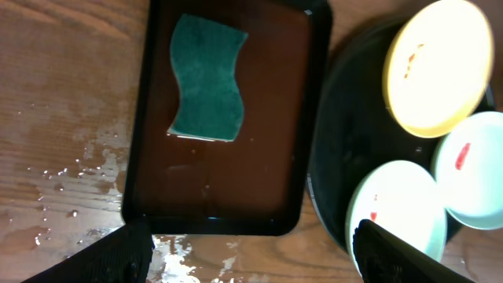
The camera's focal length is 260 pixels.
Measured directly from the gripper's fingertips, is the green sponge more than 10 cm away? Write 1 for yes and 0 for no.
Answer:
1
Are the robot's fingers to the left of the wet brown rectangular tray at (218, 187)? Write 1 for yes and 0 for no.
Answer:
0
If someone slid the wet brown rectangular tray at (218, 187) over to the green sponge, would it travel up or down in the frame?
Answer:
up
